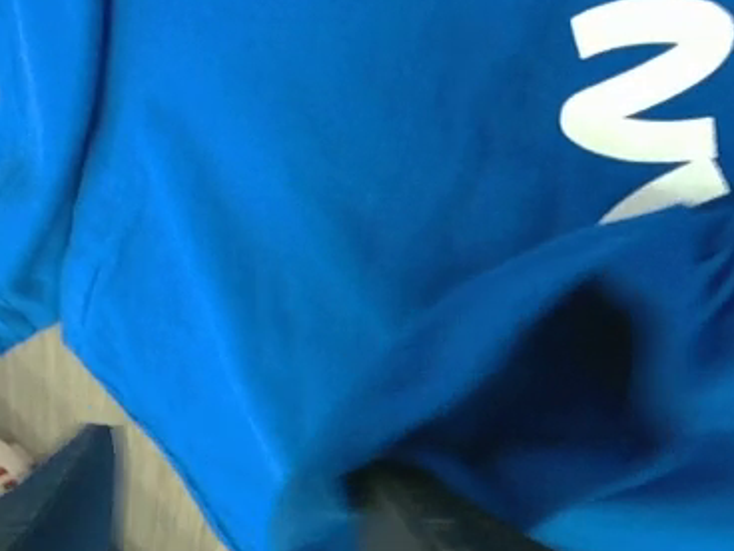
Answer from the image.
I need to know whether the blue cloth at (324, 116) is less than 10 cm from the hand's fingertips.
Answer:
Yes
